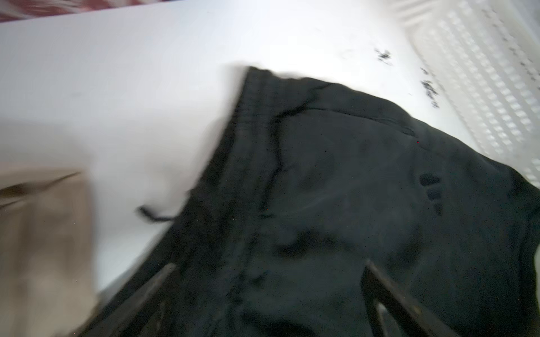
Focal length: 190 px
Compute the displacement from the fingertips to the white perforated basket located at <475, 40> in the end-effector frame. In centimeters, please. A rough figure will do. Return JSON. Count right and down and forward as positive.
=> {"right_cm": 27, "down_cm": -11, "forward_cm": 22}
